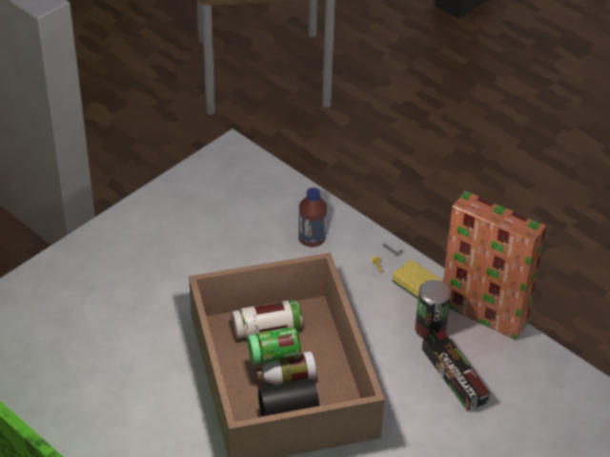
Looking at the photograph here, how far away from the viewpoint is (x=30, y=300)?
3.023 metres

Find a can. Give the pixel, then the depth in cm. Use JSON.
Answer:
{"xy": [432, 307], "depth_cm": 288.9}

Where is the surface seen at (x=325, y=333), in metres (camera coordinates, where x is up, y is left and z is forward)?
(-0.219, -0.043, 2.968)

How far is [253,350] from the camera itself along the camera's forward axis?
279.5cm

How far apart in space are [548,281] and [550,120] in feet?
2.383

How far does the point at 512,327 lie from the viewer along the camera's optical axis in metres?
2.948

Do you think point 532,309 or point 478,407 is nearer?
point 478,407

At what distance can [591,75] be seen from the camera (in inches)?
189.47

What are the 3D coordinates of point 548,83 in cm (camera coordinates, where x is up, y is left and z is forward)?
(48.7, -81.5, 477.9)

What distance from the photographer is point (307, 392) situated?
9.013 ft

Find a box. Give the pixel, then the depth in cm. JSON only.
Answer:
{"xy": [492, 264], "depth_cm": 286.8}

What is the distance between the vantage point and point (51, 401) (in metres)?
2.832

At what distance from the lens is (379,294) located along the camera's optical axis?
305.4 cm

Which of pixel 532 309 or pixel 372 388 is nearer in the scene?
pixel 372 388

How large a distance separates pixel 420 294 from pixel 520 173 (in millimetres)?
1651

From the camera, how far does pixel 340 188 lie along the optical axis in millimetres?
4391

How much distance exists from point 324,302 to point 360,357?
10.68 inches

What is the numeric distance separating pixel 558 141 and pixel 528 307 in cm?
171.8

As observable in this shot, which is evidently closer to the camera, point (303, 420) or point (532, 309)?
point (303, 420)
